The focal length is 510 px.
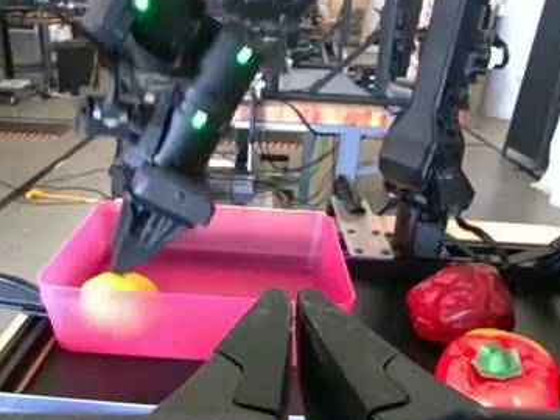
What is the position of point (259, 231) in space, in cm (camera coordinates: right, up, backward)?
(-2.4, -2.4, -55.9)

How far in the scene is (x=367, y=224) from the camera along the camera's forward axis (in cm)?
65.2

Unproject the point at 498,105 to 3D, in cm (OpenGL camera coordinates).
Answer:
(207.1, 99.6, -494.4)

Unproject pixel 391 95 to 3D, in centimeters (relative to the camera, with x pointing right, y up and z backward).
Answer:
(37.1, 38.4, -173.4)

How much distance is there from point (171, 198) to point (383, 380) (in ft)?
0.967

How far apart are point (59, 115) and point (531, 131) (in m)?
4.102

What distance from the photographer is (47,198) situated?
2.917 meters

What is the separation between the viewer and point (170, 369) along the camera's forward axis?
1.295 feet

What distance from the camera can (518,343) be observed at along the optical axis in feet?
1.102

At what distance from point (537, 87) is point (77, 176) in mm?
3375

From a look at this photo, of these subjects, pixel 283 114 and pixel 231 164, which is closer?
pixel 283 114

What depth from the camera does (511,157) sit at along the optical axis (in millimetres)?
4191

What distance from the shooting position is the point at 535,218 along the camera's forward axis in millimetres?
3153

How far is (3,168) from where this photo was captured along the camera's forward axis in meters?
3.362

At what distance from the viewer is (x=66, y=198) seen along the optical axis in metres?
2.937

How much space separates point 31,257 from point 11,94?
3378 mm

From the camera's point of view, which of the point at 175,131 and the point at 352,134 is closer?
the point at 175,131

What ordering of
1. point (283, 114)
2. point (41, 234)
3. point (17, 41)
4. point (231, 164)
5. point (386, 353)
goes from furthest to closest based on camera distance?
point (17, 41), point (231, 164), point (41, 234), point (283, 114), point (386, 353)

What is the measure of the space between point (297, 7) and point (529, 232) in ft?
1.614

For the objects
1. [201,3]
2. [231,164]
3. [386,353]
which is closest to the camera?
[386,353]

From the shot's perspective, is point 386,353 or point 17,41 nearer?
point 386,353

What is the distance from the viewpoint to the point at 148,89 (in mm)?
364

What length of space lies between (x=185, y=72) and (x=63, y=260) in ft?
0.649
